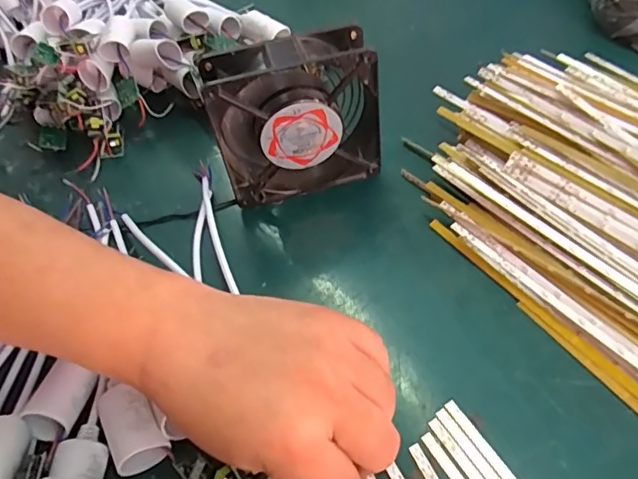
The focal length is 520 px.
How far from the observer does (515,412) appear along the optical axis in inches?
11.96

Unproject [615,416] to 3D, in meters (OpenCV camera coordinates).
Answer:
(0.166, 0.098, 0.298)

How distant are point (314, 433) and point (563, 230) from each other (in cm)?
22.1

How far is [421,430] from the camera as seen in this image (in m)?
0.300

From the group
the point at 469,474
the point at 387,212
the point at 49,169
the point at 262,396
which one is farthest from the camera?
the point at 49,169

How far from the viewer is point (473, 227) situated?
36.6cm

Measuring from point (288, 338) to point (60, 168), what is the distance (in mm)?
337

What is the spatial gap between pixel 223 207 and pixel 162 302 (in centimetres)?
18.4

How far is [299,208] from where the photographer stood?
42.7 centimetres

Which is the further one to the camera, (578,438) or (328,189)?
(328,189)

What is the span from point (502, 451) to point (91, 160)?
1.309 ft

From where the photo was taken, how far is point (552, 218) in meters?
0.351

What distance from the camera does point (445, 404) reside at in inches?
12.14

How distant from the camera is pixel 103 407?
303 mm

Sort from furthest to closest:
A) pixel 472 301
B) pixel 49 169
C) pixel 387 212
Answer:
pixel 49 169
pixel 387 212
pixel 472 301

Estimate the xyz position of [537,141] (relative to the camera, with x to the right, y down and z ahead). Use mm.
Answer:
(163, -74, 381)

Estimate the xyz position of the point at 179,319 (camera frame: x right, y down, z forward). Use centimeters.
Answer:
(-6.5, 3.7, 24.9)

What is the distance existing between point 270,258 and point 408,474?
7.20 inches

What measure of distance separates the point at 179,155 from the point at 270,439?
1.031 ft

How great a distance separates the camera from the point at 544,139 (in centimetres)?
37.8

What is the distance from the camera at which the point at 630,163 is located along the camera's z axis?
345 mm

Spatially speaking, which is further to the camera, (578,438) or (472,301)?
(472,301)
